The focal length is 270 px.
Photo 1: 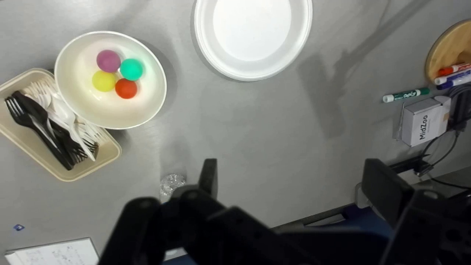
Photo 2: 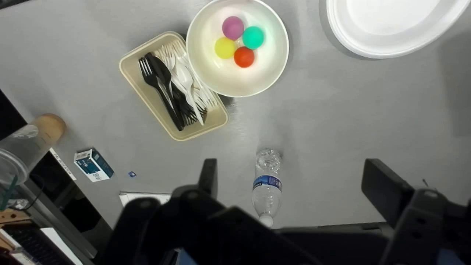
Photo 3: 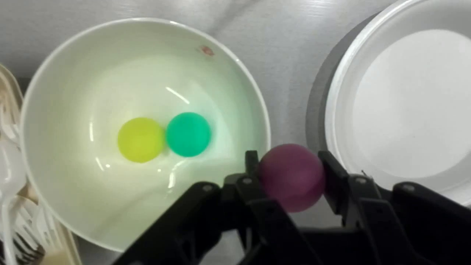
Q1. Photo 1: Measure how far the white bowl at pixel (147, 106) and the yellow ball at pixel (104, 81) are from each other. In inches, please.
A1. 3.4 in.

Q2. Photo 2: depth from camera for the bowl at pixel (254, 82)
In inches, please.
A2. 20.5 in.

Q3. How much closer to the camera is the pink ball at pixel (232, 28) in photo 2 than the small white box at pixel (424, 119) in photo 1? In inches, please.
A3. 8.2 in.

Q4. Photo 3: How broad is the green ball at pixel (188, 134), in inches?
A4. 1.6 in.

